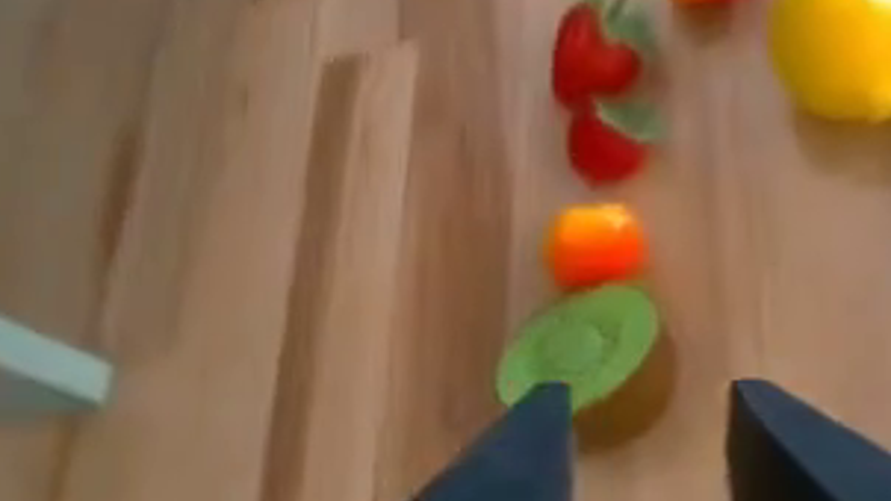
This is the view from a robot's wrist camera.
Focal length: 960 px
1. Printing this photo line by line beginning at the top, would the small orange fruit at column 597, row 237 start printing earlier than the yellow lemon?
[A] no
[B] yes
A
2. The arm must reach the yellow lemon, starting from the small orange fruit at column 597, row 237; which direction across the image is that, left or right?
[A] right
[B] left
A
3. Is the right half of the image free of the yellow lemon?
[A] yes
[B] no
B
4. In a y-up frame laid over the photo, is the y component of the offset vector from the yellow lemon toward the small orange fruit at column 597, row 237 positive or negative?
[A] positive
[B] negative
B
